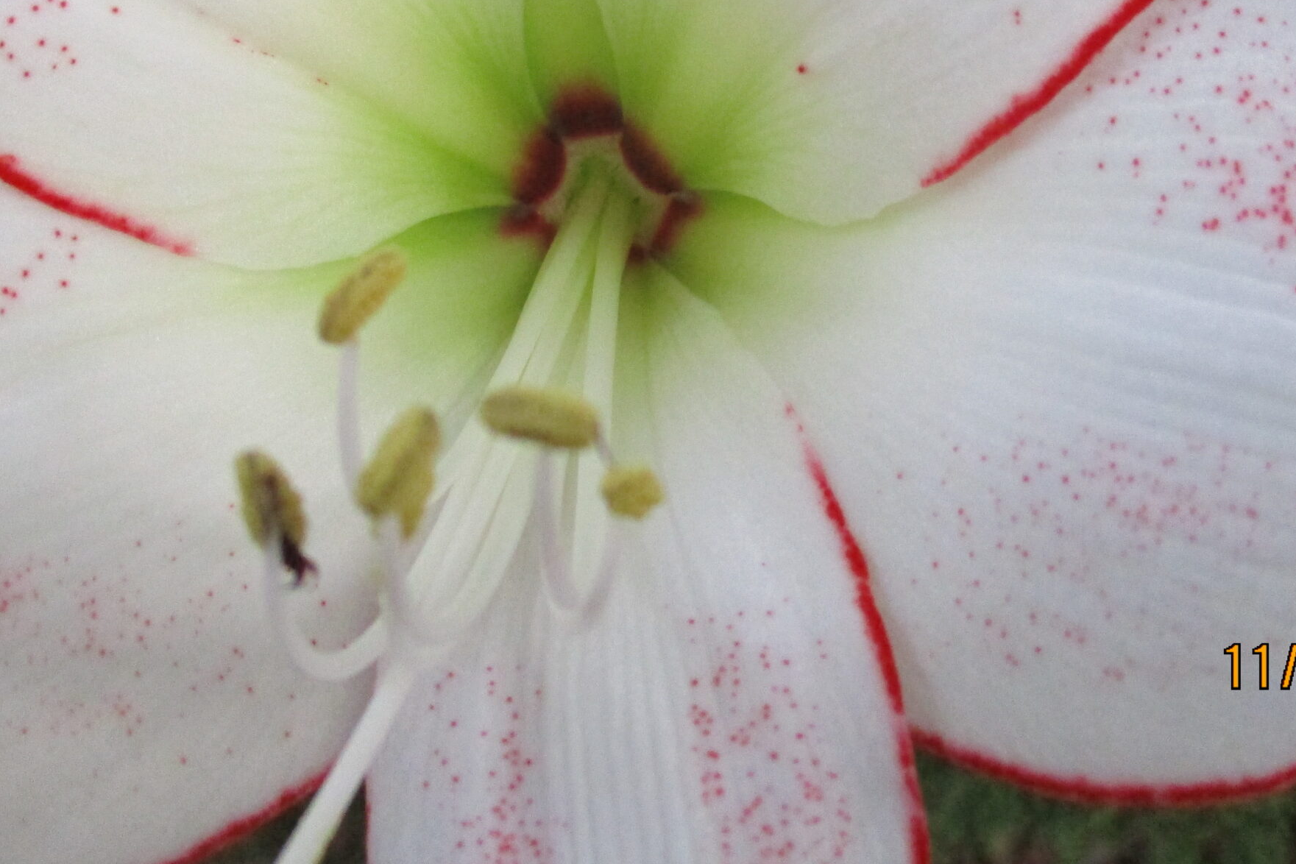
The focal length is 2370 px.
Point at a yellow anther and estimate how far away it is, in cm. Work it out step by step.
Location: (272, 508)
Edges: (247, 452), (302, 576)
Size in the image = sqrt((302 - 247)^2 + (576 - 452)^2) = 136 px
Physical size ≈ 1.0 cm
Distance from the camera = focal length * physical size / size in the image = 2370 * 1.0 / 136 = 17.4 cm
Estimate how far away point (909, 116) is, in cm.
18.3
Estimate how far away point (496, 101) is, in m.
0.208
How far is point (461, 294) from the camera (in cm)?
20.9
